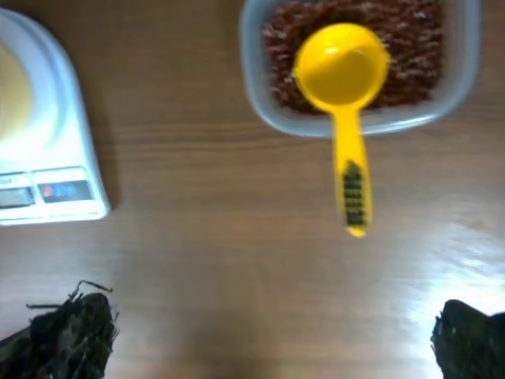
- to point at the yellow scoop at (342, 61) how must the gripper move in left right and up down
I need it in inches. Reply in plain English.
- Getting the TCP in line with the yellow scoop at (342, 61) takes 1.9 in to the right and 2.0 in up.
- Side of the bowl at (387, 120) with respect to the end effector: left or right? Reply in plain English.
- The bowl at (387, 120) is positioned to the gripper's right.
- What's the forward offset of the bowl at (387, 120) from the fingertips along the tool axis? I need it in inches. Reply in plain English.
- Looking down the gripper's axis, the fingertips are behind the bowl at (387, 120) by 7.0 in.
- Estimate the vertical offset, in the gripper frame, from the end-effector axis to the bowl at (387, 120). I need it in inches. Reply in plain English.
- The up/down move of the end effector in its own frame that lines it up with the bowl at (387, 120) is 0.5 in up.
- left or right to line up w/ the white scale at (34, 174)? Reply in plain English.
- To center on the white scale, the arm must translate left.
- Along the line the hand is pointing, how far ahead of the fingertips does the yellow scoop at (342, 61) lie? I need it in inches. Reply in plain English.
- The along-axis distance from the fingertips to the yellow scoop at (342, 61) works out to 8.0 in.
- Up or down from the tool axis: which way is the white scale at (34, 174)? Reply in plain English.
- For pointing at the white scale at (34, 174), the required vertical shift in the gripper's frame is down.
